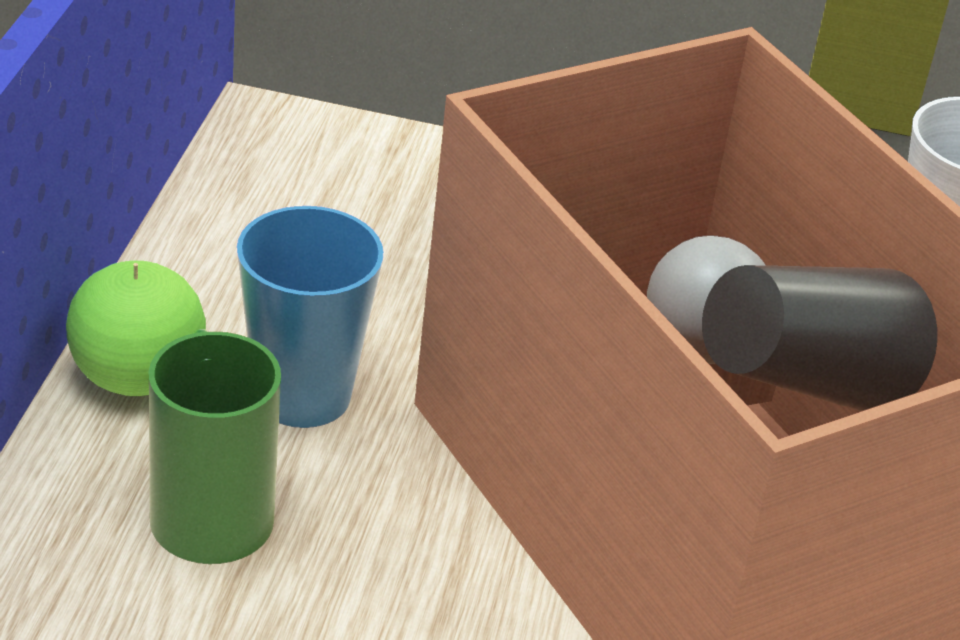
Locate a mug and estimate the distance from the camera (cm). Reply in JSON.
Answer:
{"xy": [213, 453], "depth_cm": 103.9}

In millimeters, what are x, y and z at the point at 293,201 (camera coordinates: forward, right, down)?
(1353, -125, -80)

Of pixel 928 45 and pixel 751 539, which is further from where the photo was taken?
pixel 928 45

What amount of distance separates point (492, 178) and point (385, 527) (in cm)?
21.4

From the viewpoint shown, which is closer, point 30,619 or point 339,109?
point 30,619

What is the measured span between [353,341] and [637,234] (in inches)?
7.37

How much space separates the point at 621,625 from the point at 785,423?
0.740 ft

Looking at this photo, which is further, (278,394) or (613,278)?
(278,394)

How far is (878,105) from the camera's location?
3.04m

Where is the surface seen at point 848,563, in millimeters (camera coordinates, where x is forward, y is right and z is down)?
(966, 177, 117)

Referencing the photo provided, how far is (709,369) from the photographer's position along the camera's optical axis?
914 millimetres

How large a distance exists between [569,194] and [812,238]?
14.0cm

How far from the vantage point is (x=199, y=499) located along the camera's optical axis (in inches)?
41.72

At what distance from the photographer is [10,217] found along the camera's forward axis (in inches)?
42.30

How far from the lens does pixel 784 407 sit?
121.0cm

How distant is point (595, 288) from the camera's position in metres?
0.98

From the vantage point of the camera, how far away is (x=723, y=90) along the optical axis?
1166 mm

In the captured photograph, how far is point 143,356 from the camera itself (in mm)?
1143
